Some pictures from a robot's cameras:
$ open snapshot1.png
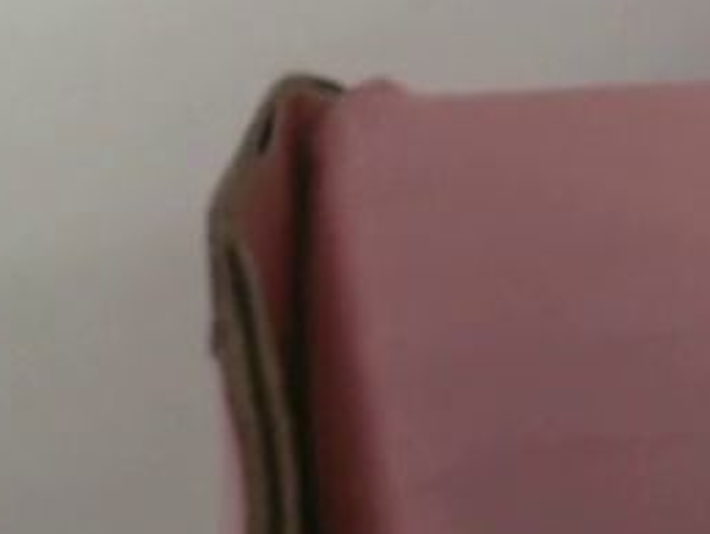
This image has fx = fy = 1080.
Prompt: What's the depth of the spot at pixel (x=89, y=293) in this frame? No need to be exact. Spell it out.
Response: Fifteen centimetres

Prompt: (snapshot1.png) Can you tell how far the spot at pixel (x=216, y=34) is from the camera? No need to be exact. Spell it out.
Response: Eighteen centimetres

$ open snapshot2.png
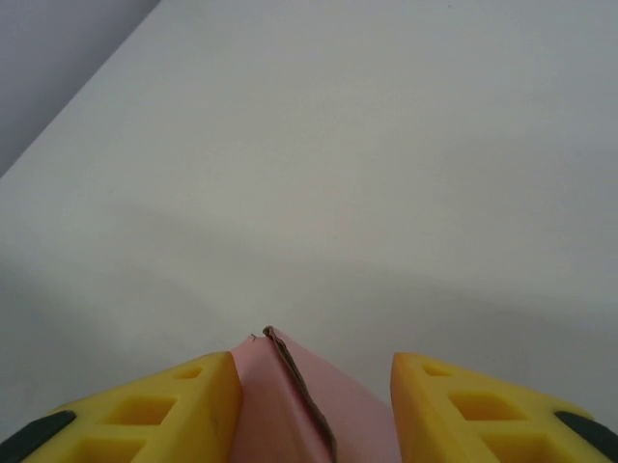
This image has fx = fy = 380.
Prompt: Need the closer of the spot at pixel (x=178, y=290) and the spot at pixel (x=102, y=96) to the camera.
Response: The spot at pixel (x=178, y=290)

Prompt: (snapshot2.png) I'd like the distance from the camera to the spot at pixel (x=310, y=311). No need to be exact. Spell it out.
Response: Twenty-two centimetres

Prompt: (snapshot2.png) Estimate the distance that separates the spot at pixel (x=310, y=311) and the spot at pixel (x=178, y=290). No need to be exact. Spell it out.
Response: Eleven centimetres

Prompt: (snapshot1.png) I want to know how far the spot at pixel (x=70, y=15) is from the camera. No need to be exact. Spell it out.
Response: Eighteen centimetres

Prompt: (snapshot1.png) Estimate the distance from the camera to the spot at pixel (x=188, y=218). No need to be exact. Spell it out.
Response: Sixteen centimetres

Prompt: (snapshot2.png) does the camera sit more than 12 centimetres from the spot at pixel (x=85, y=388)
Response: Yes

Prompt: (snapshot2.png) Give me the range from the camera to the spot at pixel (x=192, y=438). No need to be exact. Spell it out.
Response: Seven centimetres

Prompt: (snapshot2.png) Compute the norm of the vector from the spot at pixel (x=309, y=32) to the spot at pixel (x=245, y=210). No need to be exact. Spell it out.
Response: Twenty-three centimetres

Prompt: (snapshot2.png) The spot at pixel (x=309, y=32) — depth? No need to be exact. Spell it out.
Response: Forty centimetres

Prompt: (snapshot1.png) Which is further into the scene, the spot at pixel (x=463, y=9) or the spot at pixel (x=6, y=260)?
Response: The spot at pixel (x=463, y=9)

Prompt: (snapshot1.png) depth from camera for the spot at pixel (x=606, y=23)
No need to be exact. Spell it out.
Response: Eighteen centimetres

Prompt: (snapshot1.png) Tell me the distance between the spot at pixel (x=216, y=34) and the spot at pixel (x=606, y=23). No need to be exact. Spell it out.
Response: Six centimetres

